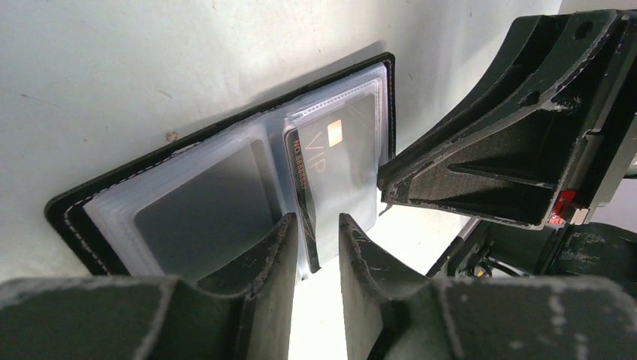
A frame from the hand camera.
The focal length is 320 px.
Of the spot at (517, 33) and the spot at (209, 81), the camera is closer to the spot at (209, 81).
Of the spot at (418, 143) and the spot at (268, 60), the camera is closer to the spot at (268, 60).
Of the spot at (293, 71) and the spot at (513, 39), the camera is closer to the spot at (293, 71).
